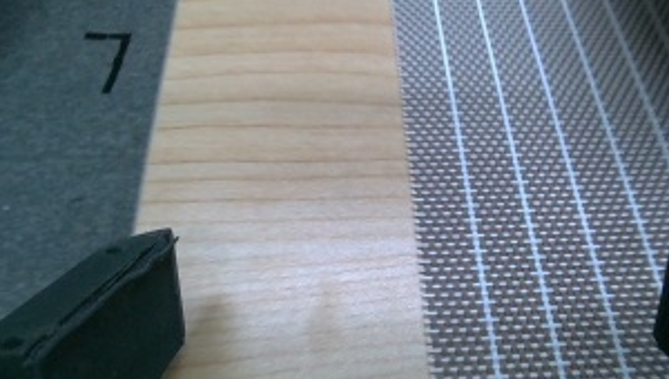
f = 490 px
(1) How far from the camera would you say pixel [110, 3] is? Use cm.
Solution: Roughly 119.7 cm.
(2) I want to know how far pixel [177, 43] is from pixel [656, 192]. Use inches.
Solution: Roughly 5.3 in.
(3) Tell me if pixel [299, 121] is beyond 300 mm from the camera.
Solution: No.
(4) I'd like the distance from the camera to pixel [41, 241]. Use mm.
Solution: Roughly 890 mm.
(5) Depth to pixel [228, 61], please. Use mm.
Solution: Roughly 141 mm.
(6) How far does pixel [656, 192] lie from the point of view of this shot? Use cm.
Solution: Roughly 11.1 cm.
